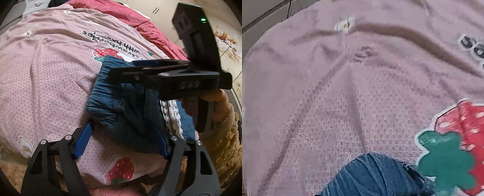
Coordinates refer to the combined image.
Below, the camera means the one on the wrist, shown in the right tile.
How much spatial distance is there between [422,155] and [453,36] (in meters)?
0.15

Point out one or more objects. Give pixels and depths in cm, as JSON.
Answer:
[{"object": "pink bedsheet", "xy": [343, 108], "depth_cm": 20.3}]

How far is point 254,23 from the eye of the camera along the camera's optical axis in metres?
0.91

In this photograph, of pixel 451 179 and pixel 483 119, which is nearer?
pixel 451 179

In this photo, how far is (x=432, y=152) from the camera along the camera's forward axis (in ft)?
0.50

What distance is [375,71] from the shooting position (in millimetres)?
230

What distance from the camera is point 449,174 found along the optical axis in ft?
0.45

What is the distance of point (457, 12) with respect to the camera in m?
0.25

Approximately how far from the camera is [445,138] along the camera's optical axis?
0.520 ft

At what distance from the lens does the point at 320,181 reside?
16.7 centimetres

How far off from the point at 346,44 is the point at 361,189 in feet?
0.68

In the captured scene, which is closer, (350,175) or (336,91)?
(350,175)

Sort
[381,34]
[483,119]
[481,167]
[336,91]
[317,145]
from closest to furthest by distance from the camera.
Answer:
[481,167] < [483,119] < [317,145] < [336,91] < [381,34]

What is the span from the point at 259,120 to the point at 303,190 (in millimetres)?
118

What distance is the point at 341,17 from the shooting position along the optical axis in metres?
0.34

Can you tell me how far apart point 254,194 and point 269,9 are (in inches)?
37.41

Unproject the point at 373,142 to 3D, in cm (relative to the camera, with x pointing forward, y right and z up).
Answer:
(16.9, 0.8, -3.5)

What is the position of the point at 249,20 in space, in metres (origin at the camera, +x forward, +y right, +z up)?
(0.884, -0.552, 0.393)
